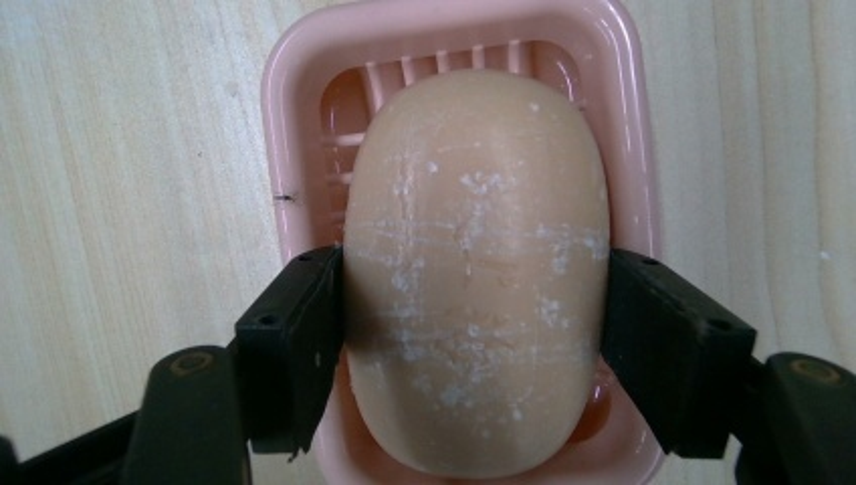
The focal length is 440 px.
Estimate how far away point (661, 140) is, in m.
0.129
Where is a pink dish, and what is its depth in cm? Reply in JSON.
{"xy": [291, 91], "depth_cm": 9.8}
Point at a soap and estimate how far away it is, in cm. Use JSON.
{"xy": [475, 263], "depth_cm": 7.6}
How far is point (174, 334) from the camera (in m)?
0.142
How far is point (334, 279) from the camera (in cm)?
8.4
